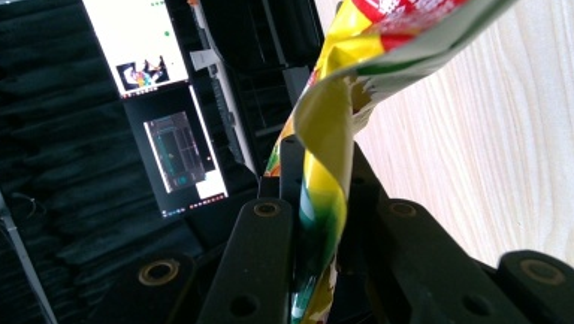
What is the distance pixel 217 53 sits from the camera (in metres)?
1.119

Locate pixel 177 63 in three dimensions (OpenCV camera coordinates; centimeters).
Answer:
(-54.1, -48.7, 161.0)

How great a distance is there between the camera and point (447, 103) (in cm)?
32.5

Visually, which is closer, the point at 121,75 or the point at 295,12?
the point at 295,12

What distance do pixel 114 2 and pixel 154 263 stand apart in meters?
1.814

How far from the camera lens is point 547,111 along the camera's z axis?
231 millimetres

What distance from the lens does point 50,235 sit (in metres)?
2.018

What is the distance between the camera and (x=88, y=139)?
1991 mm

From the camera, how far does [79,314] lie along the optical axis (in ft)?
6.905

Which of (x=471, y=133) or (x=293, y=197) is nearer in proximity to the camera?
(x=293, y=197)

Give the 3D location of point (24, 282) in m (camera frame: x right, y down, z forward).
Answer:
(-1.602, 0.741, 2.007)

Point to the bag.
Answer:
(325,167)

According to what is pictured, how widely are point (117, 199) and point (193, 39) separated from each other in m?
1.125

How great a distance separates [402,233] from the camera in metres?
0.067

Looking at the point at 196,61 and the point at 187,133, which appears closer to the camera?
the point at 196,61

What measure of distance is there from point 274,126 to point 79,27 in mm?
1307

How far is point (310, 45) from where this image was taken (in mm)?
1235

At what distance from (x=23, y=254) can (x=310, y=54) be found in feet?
6.799
